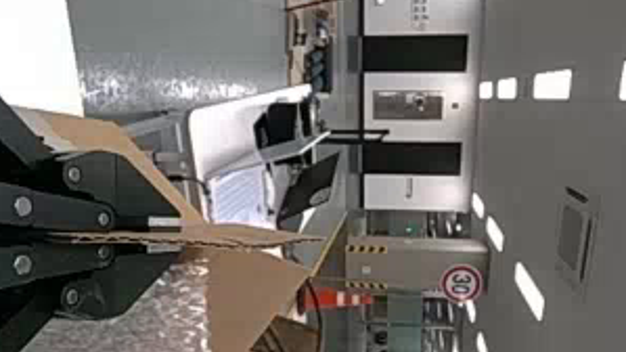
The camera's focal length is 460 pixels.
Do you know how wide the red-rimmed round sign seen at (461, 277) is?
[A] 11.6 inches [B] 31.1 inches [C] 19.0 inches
[C]
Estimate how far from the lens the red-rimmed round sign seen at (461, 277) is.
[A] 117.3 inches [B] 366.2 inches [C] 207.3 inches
[C]
